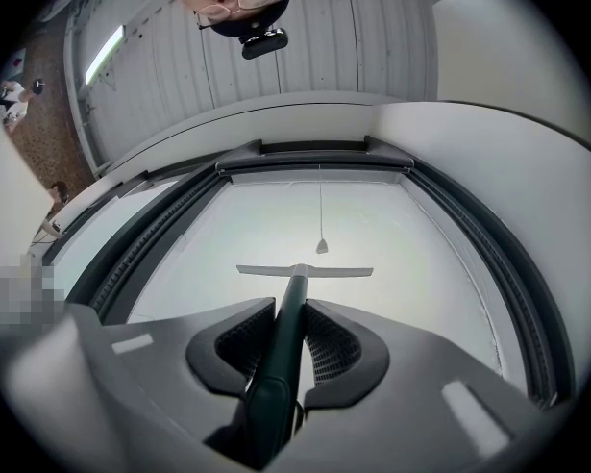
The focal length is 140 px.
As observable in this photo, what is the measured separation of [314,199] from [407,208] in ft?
1.015

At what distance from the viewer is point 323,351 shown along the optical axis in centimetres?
7.5

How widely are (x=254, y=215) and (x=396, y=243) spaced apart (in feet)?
1.254

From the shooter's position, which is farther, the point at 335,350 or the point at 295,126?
the point at 295,126

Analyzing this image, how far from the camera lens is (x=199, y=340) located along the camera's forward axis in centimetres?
4.4

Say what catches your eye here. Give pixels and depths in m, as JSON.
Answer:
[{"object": "squeegee handle", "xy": [279, 360], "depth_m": 0.063}]

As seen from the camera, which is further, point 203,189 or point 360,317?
point 203,189

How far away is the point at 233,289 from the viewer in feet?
0.810

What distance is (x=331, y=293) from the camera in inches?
9.15

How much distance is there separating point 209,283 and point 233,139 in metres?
1.306

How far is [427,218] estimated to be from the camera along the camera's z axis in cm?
35.5

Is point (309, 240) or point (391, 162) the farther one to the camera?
point (391, 162)

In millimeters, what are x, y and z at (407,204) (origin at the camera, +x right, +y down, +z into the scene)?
(379, -106, 413)

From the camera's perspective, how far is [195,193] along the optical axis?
0.415 meters

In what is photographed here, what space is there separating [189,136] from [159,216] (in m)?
1.366

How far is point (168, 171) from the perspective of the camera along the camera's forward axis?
50.52 inches

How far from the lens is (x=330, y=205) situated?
43.1 cm

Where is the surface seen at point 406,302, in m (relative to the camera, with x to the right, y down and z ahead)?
(0.190, 0.114, 0.202)
